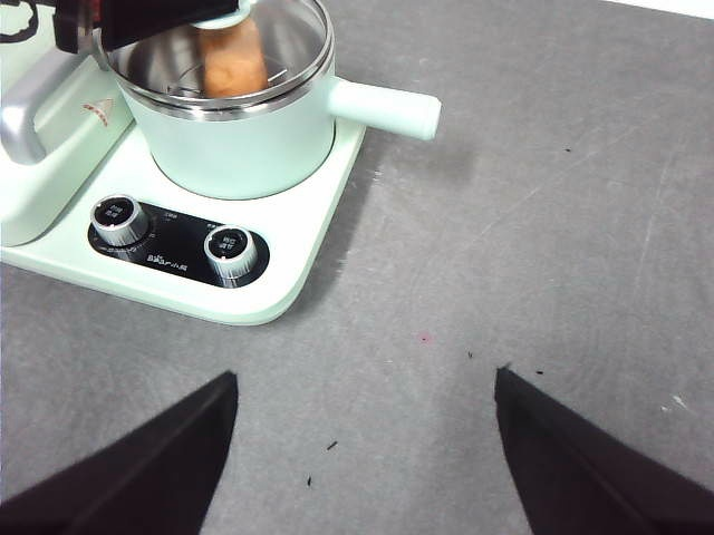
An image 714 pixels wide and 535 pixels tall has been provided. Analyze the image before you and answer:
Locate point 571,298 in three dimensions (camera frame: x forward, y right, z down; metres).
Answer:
(0.421, 0.171, 0.027)

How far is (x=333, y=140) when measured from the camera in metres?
0.423

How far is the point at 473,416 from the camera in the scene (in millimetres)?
365

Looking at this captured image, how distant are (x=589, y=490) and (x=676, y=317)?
40.0 cm

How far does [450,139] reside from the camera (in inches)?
20.20

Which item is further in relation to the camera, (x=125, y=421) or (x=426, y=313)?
(x=426, y=313)

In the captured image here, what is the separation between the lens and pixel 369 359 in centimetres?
38.5

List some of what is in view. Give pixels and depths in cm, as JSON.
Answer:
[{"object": "small steamer", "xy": [251, 138], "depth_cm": 34.1}, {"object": "orange-brown potato", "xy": [232, 61], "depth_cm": 35.1}]

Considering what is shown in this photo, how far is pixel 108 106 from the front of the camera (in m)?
0.400

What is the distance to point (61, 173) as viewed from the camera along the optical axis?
1.205 feet

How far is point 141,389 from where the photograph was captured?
0.365 metres

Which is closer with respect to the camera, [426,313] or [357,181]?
[426,313]

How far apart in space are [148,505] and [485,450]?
31.0cm

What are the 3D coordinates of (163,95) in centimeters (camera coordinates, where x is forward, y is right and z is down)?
(31.8, -12.7, -10.7)

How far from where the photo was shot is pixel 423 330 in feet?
1.312

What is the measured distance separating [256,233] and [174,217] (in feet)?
0.206

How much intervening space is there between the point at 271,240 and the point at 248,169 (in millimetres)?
53

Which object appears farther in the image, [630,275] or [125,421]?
[630,275]
